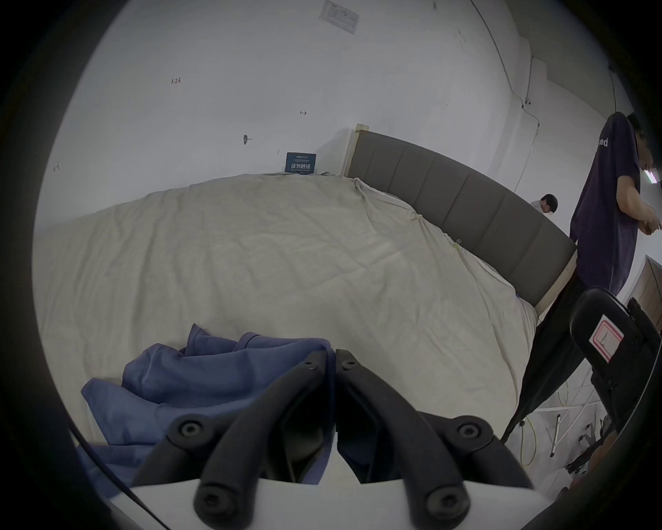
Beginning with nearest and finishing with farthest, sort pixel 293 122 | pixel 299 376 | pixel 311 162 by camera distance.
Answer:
pixel 299 376 < pixel 293 122 < pixel 311 162

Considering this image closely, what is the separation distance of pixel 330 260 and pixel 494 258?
0.55 metres

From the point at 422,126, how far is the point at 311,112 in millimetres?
992

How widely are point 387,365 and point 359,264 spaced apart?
26.0cm

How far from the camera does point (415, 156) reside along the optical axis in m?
0.66

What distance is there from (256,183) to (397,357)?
2.834 ft

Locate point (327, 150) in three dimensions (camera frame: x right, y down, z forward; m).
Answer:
(-0.026, -0.709, 1.068)

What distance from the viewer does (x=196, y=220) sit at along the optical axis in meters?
0.48

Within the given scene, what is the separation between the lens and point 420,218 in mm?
707

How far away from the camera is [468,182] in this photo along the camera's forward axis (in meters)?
0.53

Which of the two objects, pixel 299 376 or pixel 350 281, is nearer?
pixel 299 376

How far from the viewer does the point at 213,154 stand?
2.354 feet

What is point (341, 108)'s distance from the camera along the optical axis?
2.990ft

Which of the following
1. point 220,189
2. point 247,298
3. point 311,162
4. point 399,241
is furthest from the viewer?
point 311,162

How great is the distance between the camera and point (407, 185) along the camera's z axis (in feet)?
2.36

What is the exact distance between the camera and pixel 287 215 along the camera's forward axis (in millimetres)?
598

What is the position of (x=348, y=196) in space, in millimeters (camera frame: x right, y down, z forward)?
(75, -304, 820)

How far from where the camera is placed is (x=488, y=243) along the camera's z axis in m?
0.52

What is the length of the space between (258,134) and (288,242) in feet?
2.33

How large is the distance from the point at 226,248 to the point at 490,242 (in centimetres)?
78.6

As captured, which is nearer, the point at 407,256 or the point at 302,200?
the point at 407,256

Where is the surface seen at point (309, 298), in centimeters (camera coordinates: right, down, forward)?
(-4.3, 6.3, 37.0)

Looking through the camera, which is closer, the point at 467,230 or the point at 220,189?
the point at 467,230
